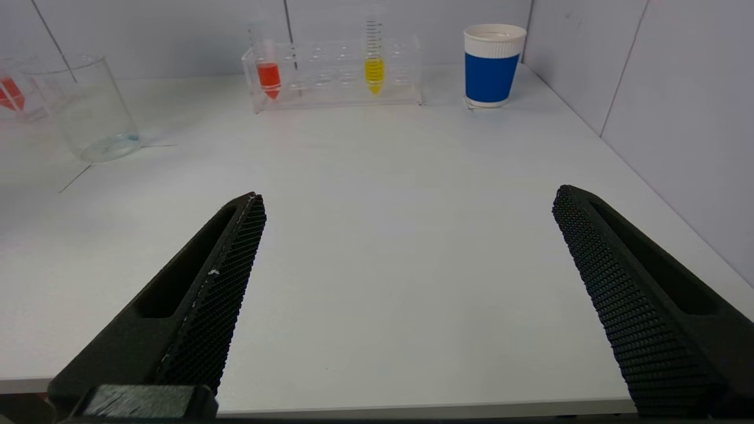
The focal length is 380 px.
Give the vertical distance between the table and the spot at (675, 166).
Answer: 3.2 centimetres
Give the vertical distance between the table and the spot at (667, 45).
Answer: 11.4 centimetres
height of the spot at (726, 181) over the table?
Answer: 4.8 centimetres
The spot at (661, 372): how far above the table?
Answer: 14.2 centimetres
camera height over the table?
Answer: 21.6 centimetres
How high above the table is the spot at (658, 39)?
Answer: 11.5 centimetres
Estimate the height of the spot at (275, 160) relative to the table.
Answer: 0.0 centimetres
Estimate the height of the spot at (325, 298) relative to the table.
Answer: 0.0 centimetres
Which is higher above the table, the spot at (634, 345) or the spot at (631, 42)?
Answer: the spot at (634, 345)
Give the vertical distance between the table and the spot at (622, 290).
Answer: 14.6 centimetres
